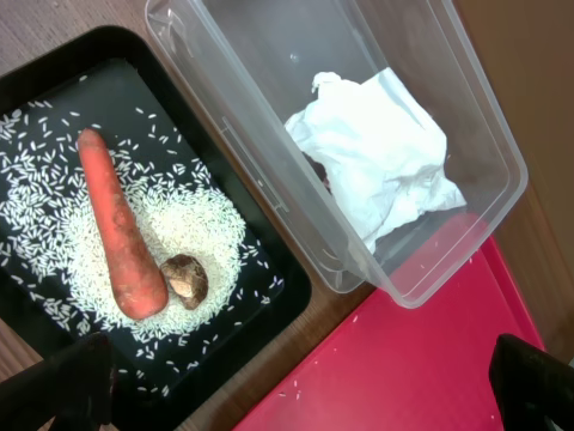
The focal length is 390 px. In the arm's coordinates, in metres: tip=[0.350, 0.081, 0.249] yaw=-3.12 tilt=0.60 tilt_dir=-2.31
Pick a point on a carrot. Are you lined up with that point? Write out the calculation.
Carrot: pixel (139, 285)
Where the gripper would land if lowered vertically: (174, 246)
Gap right in the picture ≈ -0.029 m
Gap up in the picture ≈ -0.023 m
Picture right, in the arm's axes = (cos(yaw), sin(yaw)) = (cos(-3.12), sin(-3.12)) = (-1.000, -0.022)
Picture up, in the arm's axes = (-sin(yaw), cos(yaw)) = (0.022, -1.000)
Move = gap right × picture right + gap up × picture up = -0.029 × (-1.000, -0.022) + (-0.023) × (0.022, -1.000) = (0.028, 0.024) m
Target = tip + move = (0.350, 0.081) + (0.028, 0.024) = (0.378, 0.105) m
Distance to move = √(0.028² + 0.024²) = 0.037 m
Lined up (within 0.02 m)? 0.037 ≥ 0.02, so no
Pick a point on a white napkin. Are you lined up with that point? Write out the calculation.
White napkin: pixel (365, 131)
Where the gripper would land if lowered vertically: (174, 246)
Gap right in the picture ≈ 0.158 m
Gap up in the picture ≈ 0.103 m
Picture right, in the arm's axes = (cos(yaw), sin(yaw)) = (cos(-3.12), sin(-3.12)) = (-1.000, -0.022)
Picture up, in the arm's axes = (-sin(yaw), cos(yaw)) = (0.022, -1.000)
Move = gap right × picture right + gap up × picture up = 0.158 × (-1.000, -0.022) + 0.103 × (0.022, -1.000) = (-0.156, -0.106) m
Target = tip + move = (0.350, 0.081) + (-0.156, -0.106) = (0.194, -0.025) m
Distance to move = √((-0.156)² + (-0.106)²) = 0.189 m
Lined up (within 0.02 m)? 0.189 ≥ 0.02, so no
